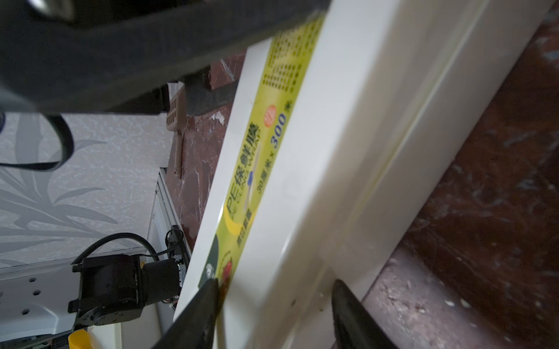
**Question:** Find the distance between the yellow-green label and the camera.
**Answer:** About 6.5 centimetres

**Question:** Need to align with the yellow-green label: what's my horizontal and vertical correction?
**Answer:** Right: 0.6 centimetres and up: 9.4 centimetres

